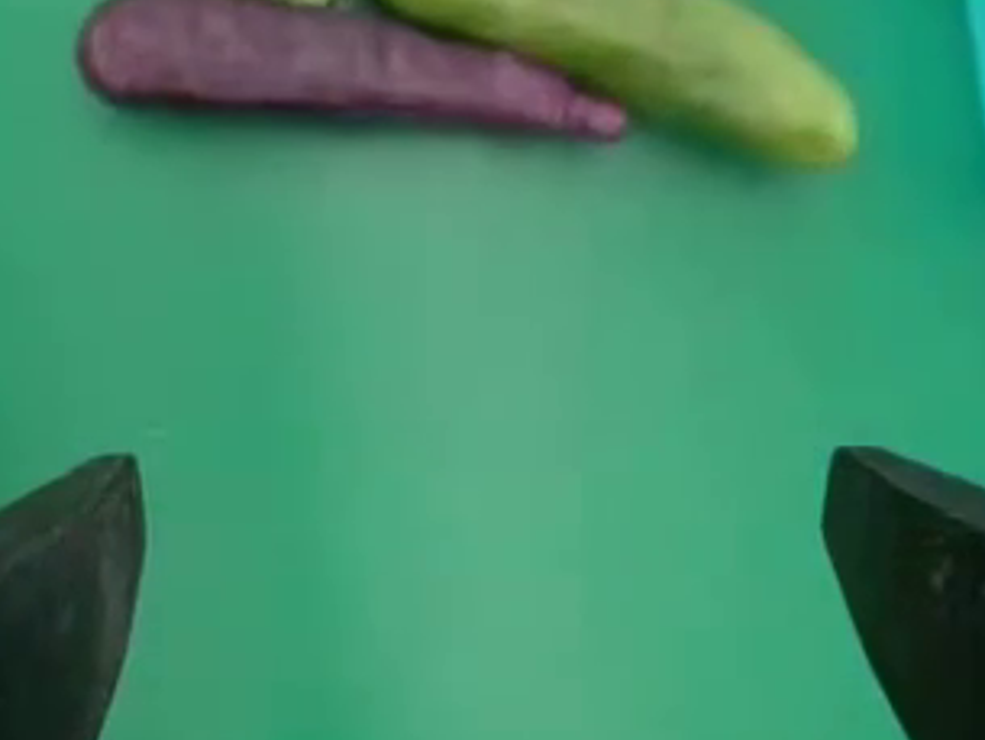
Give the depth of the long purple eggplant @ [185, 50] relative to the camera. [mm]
306mm.
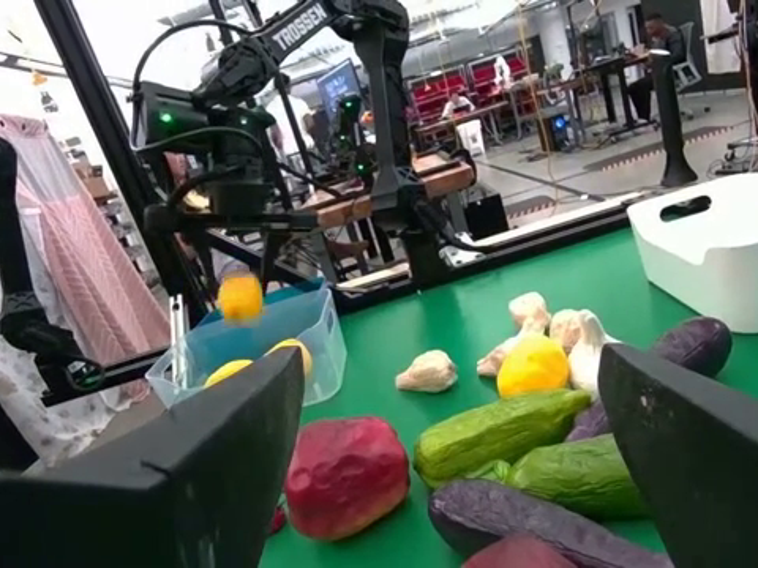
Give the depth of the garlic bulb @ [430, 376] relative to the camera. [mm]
499mm.
